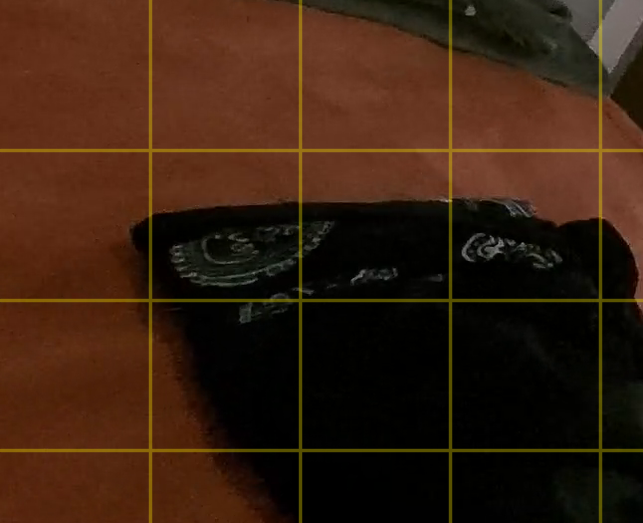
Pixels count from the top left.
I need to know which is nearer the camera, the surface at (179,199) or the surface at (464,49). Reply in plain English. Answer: Comparing the surface at (179,199) and the surface at (464,49), the smaller distance from the camera belongs to the surface at (179,199).
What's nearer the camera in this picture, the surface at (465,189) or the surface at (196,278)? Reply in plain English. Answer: Out of the surface at (465,189) and the surface at (196,278), closest to the camera is the surface at (196,278).
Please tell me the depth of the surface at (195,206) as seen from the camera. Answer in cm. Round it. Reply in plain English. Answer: The surface at (195,206) sits 28 cm from the camera.
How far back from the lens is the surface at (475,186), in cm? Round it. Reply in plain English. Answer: Relative to the camera, the surface at (475,186) sits at a depth of 40 cm.
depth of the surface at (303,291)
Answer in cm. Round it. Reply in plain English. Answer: From the look of it, the surface at (303,291) is 23 cm from the camera.
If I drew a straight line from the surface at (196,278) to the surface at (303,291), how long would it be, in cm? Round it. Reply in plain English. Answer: distance from the surface at (196,278) to the surface at (303,291) is roughly 4 cm
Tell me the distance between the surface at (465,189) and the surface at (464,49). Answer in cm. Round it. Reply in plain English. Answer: Measured in 3D, the distance from the surface at (465,189) to the surface at (464,49) is 28 cm.
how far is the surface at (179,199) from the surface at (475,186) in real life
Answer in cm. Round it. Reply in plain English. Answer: The segment joining the surface at (475,186) and the surface at (179,199) has a length of 21 cm.
